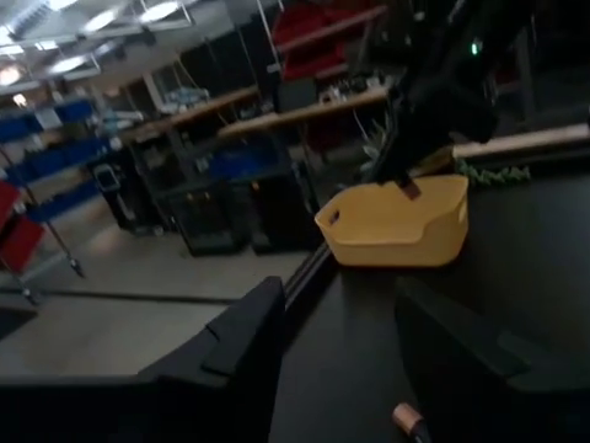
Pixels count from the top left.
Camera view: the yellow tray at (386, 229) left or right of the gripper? right
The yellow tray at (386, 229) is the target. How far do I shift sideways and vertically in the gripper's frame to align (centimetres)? right: 9.4 cm, down: 11.2 cm
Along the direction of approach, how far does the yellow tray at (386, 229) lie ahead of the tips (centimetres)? 34.9 cm
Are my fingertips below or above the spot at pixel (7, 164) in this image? below
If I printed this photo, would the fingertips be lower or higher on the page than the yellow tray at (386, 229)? lower
